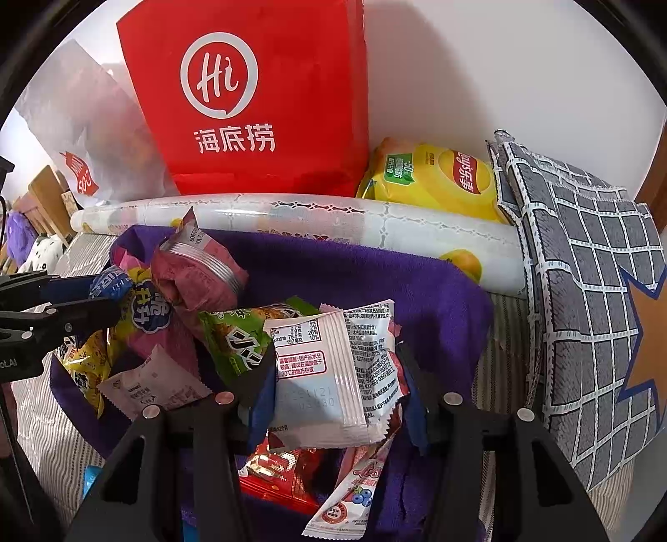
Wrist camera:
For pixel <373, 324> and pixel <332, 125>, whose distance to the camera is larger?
Pixel <332, 125>.
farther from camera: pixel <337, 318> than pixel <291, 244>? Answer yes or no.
No.
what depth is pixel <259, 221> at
192 mm.
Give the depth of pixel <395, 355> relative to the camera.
104 mm.
